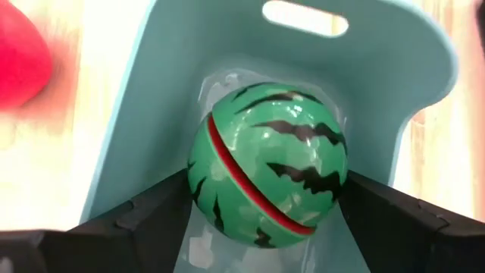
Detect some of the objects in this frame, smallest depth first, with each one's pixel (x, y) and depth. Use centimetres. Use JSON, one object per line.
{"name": "teal plastic bin", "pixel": [392, 62], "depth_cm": 9.3}
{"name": "red ball", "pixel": [26, 61], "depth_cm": 10.6}

